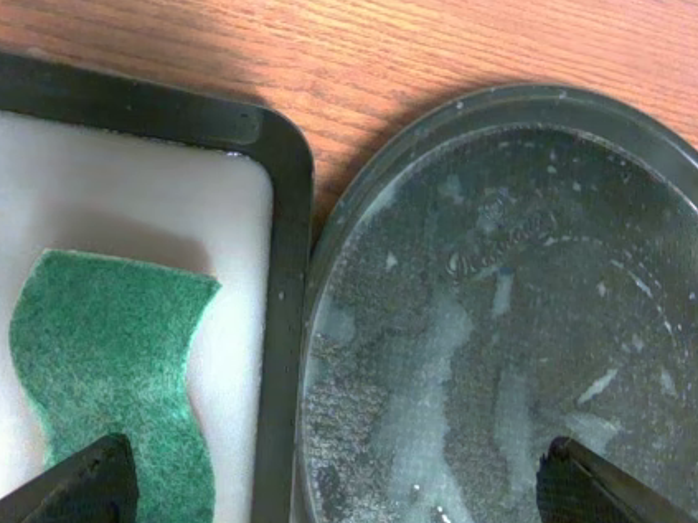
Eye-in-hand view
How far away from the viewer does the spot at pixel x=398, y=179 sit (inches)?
10.8 inches
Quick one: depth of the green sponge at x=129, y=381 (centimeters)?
18.5 centimeters
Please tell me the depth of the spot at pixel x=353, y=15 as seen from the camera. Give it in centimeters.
29.0 centimeters
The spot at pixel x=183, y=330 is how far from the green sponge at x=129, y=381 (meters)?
0.026 meters
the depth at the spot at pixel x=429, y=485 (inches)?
9.9 inches
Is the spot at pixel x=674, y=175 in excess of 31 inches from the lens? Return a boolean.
false
